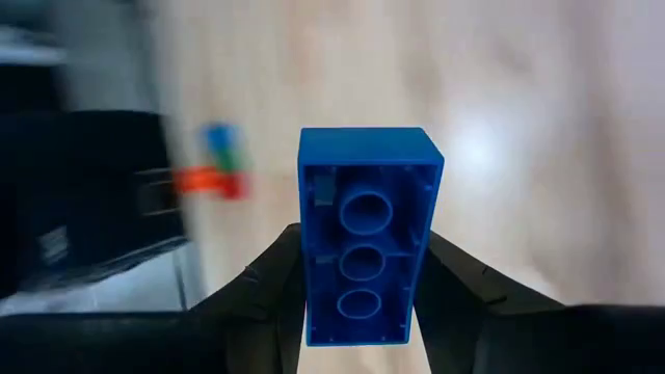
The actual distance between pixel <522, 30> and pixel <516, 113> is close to 55 millimeters.
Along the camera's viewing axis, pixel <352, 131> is 85 millimeters out.
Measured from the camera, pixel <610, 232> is 214 millimeters away.
